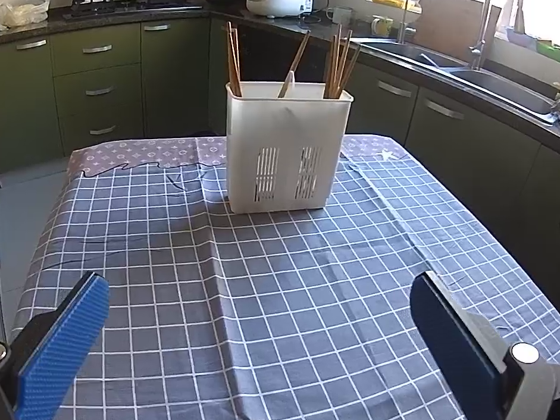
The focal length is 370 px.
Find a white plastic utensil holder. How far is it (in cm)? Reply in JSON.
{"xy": [287, 153], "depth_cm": 43.5}
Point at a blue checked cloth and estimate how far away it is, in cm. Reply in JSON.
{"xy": [262, 291], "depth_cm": 36.3}
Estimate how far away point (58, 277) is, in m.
0.345
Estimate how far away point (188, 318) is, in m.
0.326
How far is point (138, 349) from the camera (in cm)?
28.8
